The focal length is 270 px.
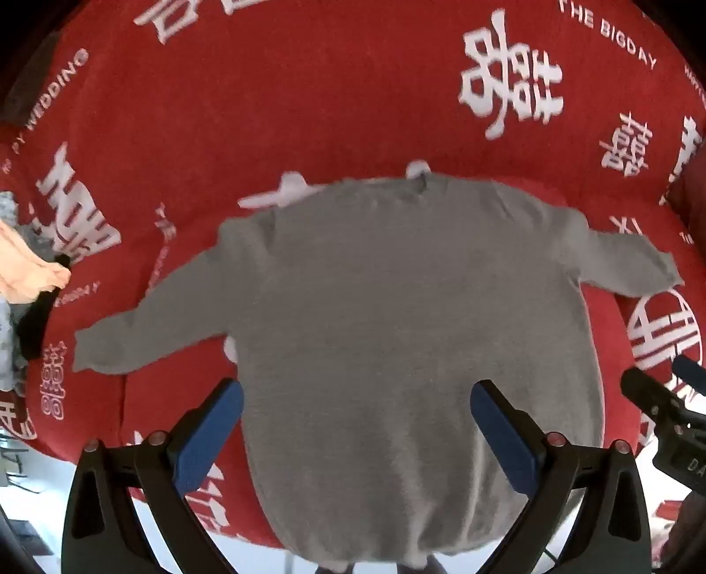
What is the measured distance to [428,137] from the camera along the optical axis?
0.324 meters

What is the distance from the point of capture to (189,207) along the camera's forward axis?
0.415 m

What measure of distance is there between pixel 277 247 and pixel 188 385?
0.675ft

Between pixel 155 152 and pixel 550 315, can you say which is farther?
pixel 155 152

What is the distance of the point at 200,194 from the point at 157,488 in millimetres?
474

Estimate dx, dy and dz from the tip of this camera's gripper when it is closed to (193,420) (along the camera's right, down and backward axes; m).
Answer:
(-0.053, 0.006, 0.056)

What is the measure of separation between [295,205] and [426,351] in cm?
24.9

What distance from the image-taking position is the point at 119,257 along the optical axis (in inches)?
18.19

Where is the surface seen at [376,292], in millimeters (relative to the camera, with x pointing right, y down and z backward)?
(26, -7, -277)

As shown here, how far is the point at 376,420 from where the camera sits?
0.747ft

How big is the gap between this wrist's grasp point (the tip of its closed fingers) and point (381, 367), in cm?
12.2

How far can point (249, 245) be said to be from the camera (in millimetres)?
331

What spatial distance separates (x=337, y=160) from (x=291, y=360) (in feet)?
0.929

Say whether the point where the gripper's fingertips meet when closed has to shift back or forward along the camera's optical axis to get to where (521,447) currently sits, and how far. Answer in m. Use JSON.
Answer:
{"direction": "back", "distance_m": 0.069}

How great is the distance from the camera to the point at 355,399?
0.781 feet

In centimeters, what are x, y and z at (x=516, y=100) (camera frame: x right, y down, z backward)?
(23.3, -28.1, -25.0)

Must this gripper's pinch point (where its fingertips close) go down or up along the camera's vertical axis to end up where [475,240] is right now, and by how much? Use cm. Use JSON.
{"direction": "up", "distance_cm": 10.3}

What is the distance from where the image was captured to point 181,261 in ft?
1.214

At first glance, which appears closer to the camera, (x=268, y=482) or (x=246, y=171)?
(x=268, y=482)

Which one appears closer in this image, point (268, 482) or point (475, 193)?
point (268, 482)

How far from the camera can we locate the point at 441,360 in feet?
0.784

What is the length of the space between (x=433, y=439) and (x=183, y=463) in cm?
21.4

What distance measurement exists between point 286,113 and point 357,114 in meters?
0.097

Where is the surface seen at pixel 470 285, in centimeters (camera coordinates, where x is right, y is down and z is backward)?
(12.4, -1.5, -26.5)

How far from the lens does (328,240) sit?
31.4 centimetres
